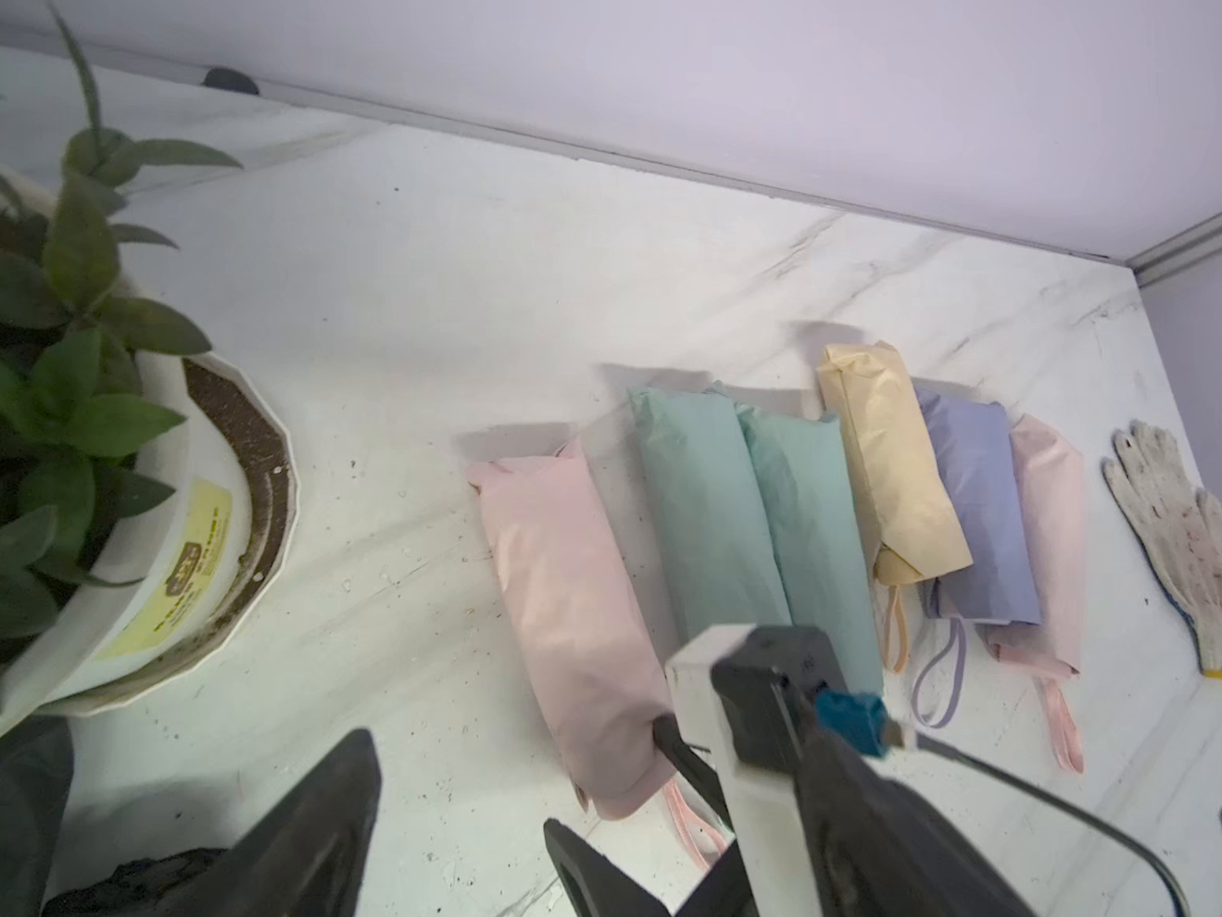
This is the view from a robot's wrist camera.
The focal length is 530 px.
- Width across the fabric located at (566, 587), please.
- The physical width of the fabric located at (566, 587) comes out to 6.4 cm.
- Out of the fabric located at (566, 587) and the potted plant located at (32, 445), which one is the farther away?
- Checking the fabric located at (566, 587) against the potted plant located at (32, 445), the farther from the camera turns out to be the fabric.
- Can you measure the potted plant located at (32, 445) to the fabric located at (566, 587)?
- Taking depth into account, the potted plant located at (32, 445) and the fabric located at (566, 587) are 19.9 cm apart.
